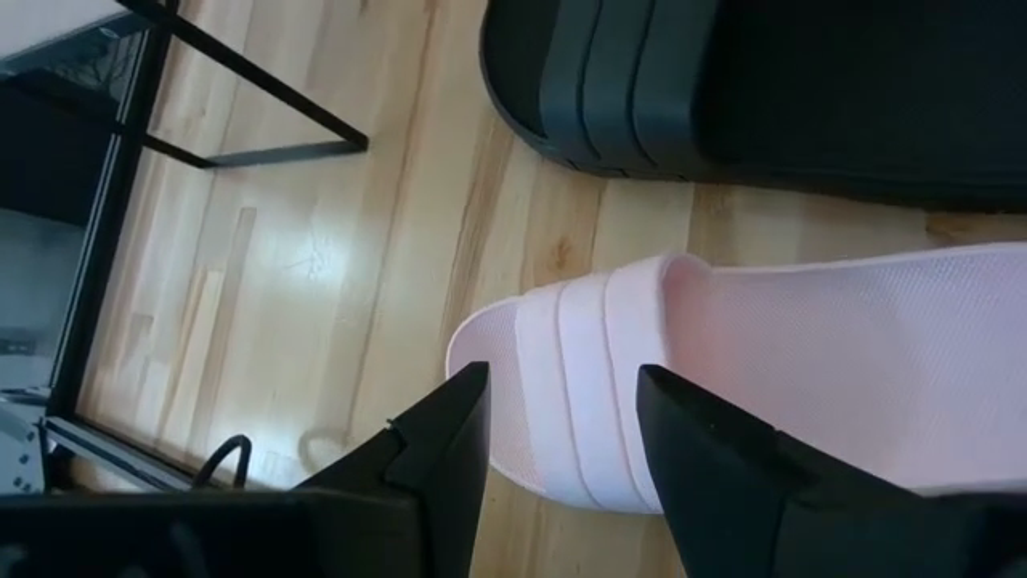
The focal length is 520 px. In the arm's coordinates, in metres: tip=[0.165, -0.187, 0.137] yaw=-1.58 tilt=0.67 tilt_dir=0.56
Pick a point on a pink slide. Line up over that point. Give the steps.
Pink slide: pixel (771, 378)
Going straight down, the gripper lands at: (663, 391)
Offset right in the picture ≈ 0.045 m
Offset up in the picture ≈ 0.004 m
Picture right, in the arm's axes = (cos(yaw), sin(yaw)) = (cos(-1.58), sin(-1.58)) = (-0.009, -1.000)
Picture up, in the arm's axes = (-sin(yaw), cos(yaw)) = (1.000, -0.009)
Move = offset right * picture right + offset up * picture up = 0.045 * (-0.009, -1.000) + 0.004 * (1.000, -0.009) = (0.004, -0.045) m
New position = tip + move = (0.165, -0.187) + (0.004, -0.045) = (0.169, -0.232) m
Length of the move = sqrt(0.004^2 + (-0.045)^2) = 0.045 m
Lined up to begin with (within 0.02 m)? 0.045 >= 0.02, so no
